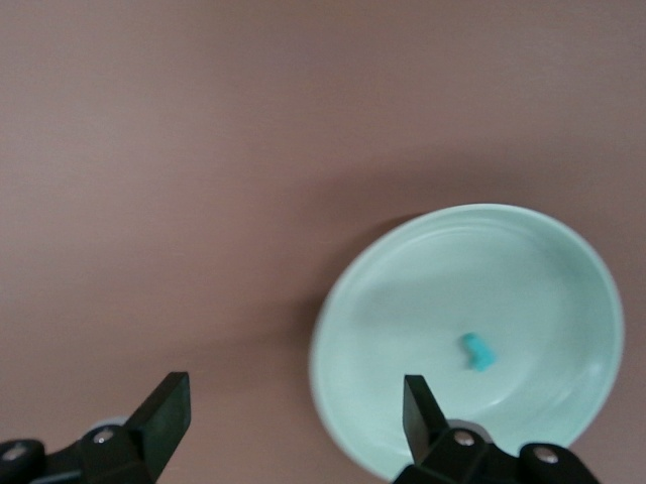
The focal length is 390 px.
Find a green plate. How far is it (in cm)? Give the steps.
Location: (424, 292)
Edges: (309, 364), (621, 305)
Span in the image = sqrt((621 - 309)^2 + (364 - 305)^2) = 318 px
Physical span ≈ 20.0 cm
Distance = focal length * physical span / span in the image = 390 * 20.0 / 318 = 24.5 cm
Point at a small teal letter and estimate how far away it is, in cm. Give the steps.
Location: (479, 352)
Edges: (471, 333), (485, 369)
Span in the image = sqrt((485 - 471)^2 + (369 - 333)^2) = 39 px
Physical span ≈ 2.7 cm
Distance = focal length * physical span / span in the image = 390 * 2.7 / 39 = 27.0 cm
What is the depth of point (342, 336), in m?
0.254
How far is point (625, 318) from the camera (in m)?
0.270
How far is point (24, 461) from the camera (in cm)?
9.6
